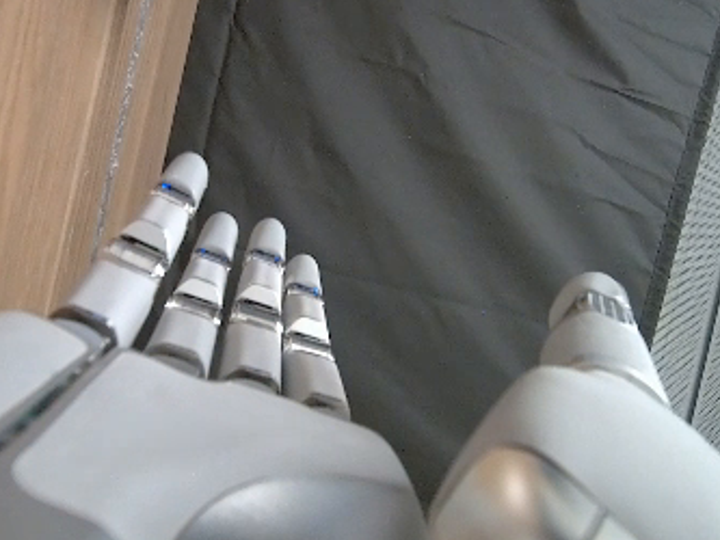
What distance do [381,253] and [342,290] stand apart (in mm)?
79

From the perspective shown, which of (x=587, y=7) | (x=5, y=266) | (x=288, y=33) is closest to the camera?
(x=5, y=266)

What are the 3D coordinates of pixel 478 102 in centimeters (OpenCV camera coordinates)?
(18.0, -24.0, 76.7)

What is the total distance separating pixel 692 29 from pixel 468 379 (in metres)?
0.658

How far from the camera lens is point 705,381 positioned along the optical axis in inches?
61.43

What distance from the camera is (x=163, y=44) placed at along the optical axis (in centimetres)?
47.0

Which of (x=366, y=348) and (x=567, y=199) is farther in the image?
(x=567, y=199)

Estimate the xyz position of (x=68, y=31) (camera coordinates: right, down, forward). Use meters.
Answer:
(-0.156, -0.118, 0.240)

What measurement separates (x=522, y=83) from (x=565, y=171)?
0.493 feet

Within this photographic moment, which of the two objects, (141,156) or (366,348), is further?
(366,348)

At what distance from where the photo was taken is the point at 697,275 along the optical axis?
1.576 metres

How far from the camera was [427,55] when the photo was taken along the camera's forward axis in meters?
0.737

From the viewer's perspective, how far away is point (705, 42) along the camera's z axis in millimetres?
871

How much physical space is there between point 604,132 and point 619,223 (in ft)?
0.464

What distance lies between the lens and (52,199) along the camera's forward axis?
0.265 metres

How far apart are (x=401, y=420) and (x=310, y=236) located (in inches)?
12.02

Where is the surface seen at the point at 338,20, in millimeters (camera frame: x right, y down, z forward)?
(-35, -335, 696)

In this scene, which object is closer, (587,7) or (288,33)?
(288,33)

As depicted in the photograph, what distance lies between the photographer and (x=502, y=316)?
0.807 m

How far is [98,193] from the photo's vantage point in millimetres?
350

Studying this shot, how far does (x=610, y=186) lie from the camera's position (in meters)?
0.844

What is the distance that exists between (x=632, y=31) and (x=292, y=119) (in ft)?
1.898

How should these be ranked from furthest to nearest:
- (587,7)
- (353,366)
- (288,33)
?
(587,7), (353,366), (288,33)
